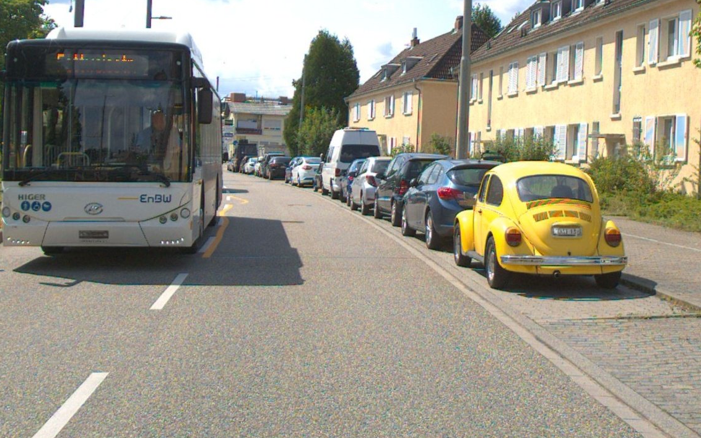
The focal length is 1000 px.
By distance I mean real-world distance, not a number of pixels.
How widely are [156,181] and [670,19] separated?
70.7 feet

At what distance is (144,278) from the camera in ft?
41.9

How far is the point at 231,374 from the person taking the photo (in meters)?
7.20

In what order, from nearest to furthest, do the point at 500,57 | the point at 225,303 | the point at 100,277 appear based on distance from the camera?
the point at 225,303, the point at 100,277, the point at 500,57

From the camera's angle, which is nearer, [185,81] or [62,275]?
[62,275]

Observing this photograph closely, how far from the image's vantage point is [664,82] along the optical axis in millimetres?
30341

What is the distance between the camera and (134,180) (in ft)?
45.3

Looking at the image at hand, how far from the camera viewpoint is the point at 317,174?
142 ft

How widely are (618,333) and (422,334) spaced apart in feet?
5.79

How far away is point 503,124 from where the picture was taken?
47109mm

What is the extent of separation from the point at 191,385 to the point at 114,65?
7812mm

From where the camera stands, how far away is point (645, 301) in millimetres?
10943

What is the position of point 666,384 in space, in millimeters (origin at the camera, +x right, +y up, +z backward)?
(2190, -1091, -7008)

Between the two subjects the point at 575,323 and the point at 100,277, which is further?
the point at 100,277

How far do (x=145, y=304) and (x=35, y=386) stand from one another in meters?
3.80

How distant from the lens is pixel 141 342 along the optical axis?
8.45 metres

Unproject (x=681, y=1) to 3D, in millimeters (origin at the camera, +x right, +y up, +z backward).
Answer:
(9801, 6139, -29252)

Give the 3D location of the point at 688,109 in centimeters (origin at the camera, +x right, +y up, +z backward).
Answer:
(979, 302, -2883)

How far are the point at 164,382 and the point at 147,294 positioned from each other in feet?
13.9

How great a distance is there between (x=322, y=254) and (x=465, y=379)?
883 centimetres

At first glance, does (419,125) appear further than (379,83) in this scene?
No

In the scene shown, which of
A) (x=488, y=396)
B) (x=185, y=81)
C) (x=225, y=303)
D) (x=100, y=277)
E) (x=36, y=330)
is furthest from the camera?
(x=185, y=81)

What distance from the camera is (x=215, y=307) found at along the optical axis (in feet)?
34.1
